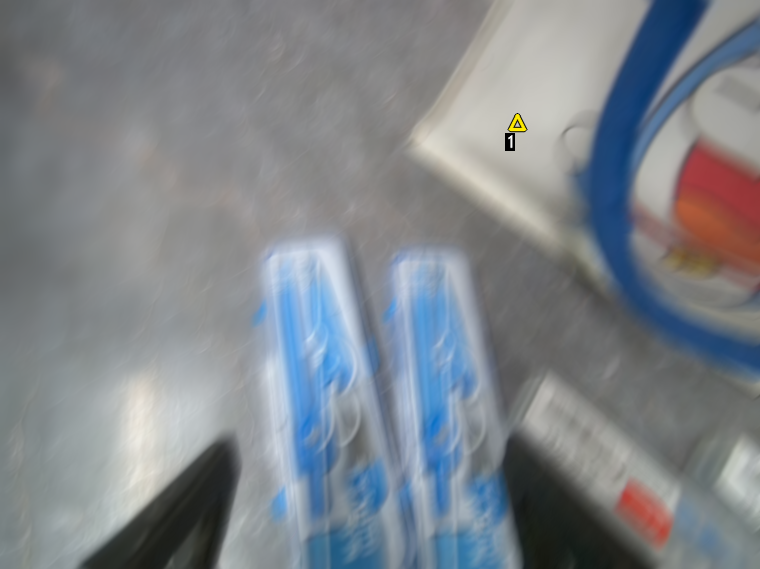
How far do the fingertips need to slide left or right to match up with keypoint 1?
Right: 8.4 centimetres.
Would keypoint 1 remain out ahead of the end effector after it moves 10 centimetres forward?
Yes.
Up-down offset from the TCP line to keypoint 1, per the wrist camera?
Up: 7.9 centimetres.
